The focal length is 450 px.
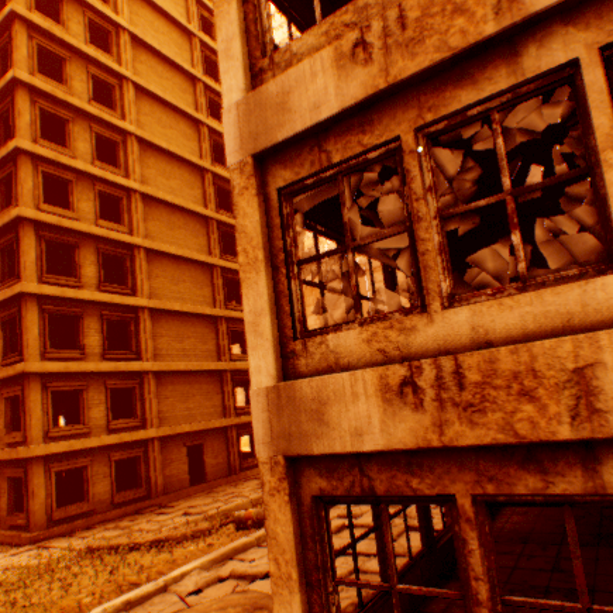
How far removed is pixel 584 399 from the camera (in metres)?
2.78

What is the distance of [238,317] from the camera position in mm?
27559

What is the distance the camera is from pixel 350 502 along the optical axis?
154 inches

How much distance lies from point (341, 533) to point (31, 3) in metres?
25.5

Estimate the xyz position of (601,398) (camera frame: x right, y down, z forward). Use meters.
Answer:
(1.91, 0.60, 2.72)

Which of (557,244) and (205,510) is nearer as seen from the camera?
(557,244)

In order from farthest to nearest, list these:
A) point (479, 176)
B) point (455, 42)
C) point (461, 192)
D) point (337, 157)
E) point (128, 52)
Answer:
point (128, 52), point (461, 192), point (479, 176), point (337, 157), point (455, 42)

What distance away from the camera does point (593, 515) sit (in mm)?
8044

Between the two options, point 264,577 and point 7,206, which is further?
point 7,206

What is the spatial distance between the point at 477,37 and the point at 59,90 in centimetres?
2300

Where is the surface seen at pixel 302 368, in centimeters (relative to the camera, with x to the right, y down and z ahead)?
(-2, 61, 428)

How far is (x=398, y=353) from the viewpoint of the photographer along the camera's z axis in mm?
3721

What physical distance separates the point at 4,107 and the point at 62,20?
5.48 meters

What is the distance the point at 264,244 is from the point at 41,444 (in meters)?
16.9

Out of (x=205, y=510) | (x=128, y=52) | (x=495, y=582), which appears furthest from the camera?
(x=128, y=52)

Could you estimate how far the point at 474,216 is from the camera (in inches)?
303

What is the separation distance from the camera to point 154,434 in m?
21.2

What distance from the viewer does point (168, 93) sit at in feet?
90.9

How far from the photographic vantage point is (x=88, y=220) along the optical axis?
852 inches

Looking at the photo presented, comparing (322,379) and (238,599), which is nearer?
(322,379)

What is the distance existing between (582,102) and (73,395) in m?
27.4

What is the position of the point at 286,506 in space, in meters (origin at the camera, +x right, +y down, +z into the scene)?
(-0.17, 1.86, 4.07)

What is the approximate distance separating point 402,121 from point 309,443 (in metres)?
2.93
